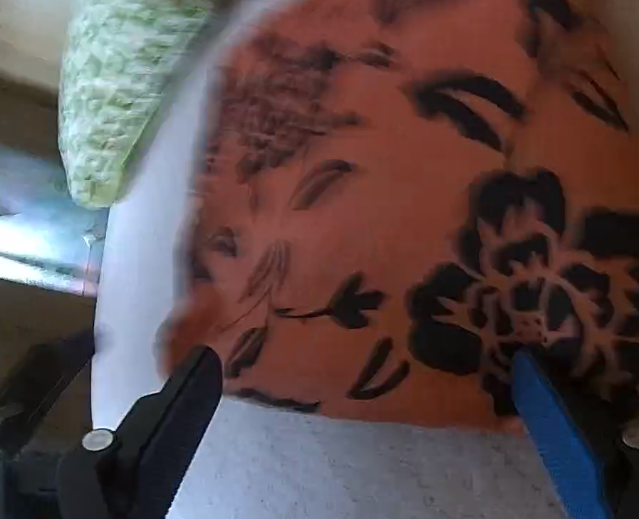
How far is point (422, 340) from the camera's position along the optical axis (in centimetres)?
12.1

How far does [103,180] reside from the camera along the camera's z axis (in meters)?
0.725

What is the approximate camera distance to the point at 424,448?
0.506 feet

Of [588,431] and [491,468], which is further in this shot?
[491,468]

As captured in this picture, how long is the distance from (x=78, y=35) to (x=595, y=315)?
0.774 metres

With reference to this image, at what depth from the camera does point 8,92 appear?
3.349 ft

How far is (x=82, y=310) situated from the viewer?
1162mm

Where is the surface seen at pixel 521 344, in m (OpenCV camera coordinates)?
(0.051, 0.023, 0.103)

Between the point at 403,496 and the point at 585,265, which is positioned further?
the point at 403,496

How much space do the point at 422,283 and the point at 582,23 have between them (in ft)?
0.298

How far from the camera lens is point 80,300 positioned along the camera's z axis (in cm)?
115.9

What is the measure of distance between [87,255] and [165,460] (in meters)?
1.268

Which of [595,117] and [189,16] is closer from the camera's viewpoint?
[595,117]

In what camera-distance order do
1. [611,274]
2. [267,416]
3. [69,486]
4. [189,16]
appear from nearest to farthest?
[69,486], [611,274], [267,416], [189,16]

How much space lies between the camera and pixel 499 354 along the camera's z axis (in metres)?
0.107

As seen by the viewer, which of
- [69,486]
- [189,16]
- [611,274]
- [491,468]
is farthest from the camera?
[189,16]

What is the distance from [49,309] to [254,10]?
1068mm

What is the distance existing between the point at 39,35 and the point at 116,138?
81.4 cm

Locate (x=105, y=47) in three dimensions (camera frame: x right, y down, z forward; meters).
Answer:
(-0.329, -0.307, 0.544)

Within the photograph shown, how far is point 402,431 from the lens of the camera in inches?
6.56

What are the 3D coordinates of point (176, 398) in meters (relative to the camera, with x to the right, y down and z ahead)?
(-0.032, 0.031, 0.091)

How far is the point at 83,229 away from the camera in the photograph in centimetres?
115.8

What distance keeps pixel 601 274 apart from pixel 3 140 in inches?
54.91
